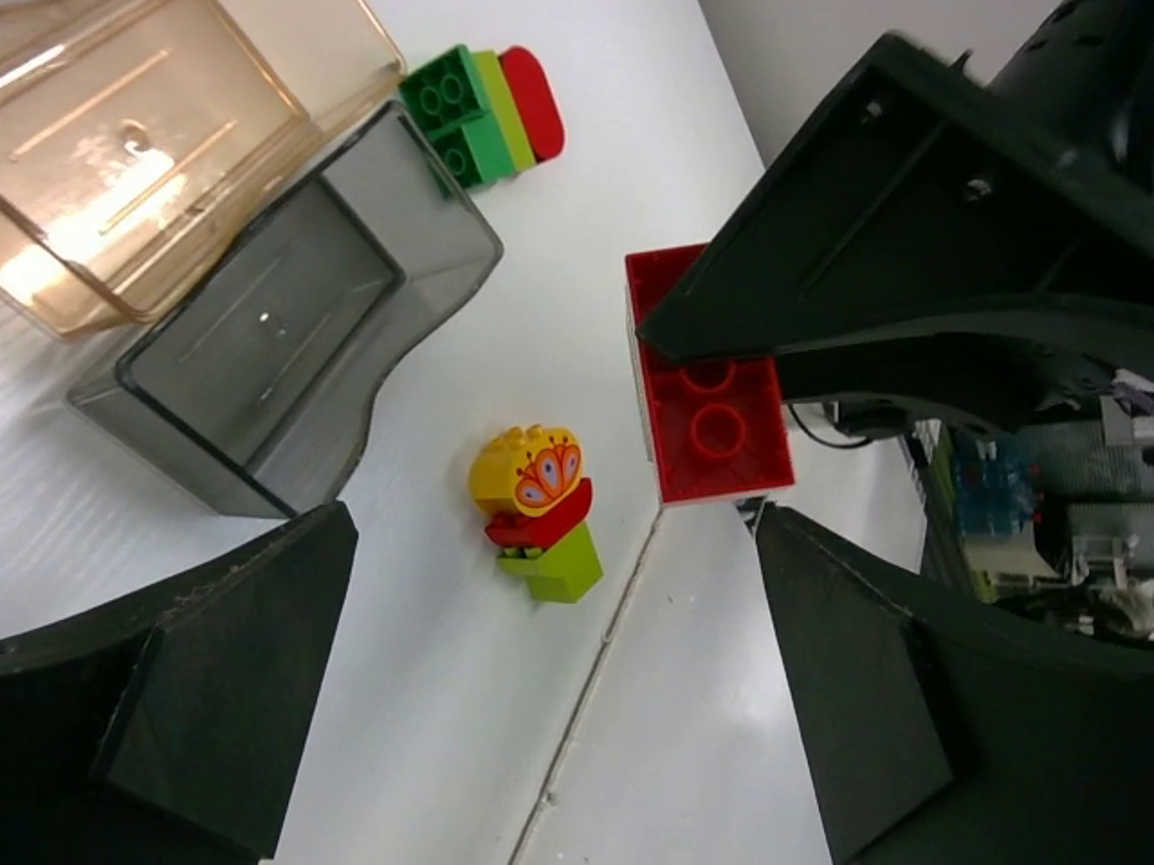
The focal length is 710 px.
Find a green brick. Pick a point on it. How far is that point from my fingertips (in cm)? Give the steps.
Where the fingertips would meet: at (551, 521), depth ≈ 14.9 cm
Green brick: at (475, 152), depth ≈ 36.6 cm
Ahead = object depth - fingertip depth = 36.6 - 14.9 = 21.7 cm
Right of the fingertips ≈ -5.0 cm
Down from the fingertips ≈ -16.4 cm
Straight-line distance = √(ahead² + right² + down²) = √(21.7² + (-5.0)² + (-16.4)²) = 27.7 cm
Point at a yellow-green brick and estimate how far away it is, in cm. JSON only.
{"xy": [487, 62], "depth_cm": 37.6}
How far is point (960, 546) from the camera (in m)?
4.72
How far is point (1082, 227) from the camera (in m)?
0.15
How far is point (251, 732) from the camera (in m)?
0.10
